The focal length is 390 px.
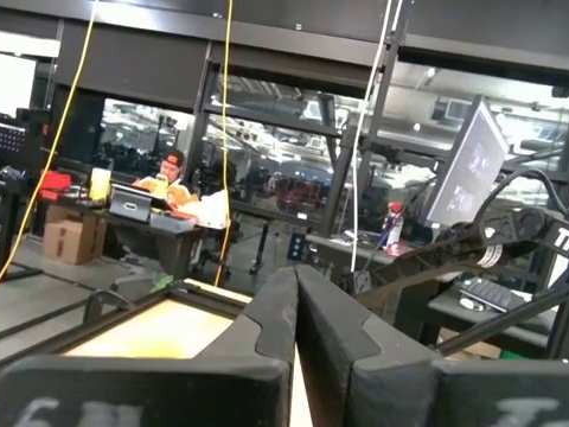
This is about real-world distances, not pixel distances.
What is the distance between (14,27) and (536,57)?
13.785 feet

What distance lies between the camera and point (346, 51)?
2.994 m

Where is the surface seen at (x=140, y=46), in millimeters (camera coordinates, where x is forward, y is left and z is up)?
(3176, 1227, 1415)

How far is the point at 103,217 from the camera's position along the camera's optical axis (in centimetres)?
197.4

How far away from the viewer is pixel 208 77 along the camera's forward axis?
3198 millimetres

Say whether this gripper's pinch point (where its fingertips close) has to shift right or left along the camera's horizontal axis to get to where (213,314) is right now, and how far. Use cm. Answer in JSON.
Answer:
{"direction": "left", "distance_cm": 14.5}

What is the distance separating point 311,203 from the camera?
3.404m

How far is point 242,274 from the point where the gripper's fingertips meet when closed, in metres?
3.418

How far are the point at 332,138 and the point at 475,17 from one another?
1.347m

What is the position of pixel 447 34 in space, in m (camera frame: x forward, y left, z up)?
(2.973, -1.219, 1.342)

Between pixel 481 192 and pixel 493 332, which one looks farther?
pixel 481 192

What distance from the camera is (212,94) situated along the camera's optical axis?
3255 mm

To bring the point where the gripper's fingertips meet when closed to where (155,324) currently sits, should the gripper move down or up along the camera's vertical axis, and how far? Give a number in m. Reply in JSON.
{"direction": "down", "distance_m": 0.174}

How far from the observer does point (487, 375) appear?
34 mm

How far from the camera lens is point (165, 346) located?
58.1 cm

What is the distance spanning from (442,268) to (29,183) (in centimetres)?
211.1

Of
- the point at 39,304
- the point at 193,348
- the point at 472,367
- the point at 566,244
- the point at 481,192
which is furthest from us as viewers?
the point at 39,304

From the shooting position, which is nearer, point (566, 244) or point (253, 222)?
point (566, 244)

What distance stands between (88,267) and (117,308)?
276.4 cm

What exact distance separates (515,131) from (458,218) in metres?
2.286

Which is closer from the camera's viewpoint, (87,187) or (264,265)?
(87,187)

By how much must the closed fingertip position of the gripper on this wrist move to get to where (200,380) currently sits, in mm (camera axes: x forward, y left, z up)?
(-77, 10, 5)

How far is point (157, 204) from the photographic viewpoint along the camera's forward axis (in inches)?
81.00

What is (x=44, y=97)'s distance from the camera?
3.153 meters

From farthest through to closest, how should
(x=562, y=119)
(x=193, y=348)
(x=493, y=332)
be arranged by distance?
(x=562, y=119) > (x=493, y=332) > (x=193, y=348)

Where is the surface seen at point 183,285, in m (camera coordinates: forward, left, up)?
(0.835, 0.226, -0.159)

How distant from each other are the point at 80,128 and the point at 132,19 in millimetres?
1062
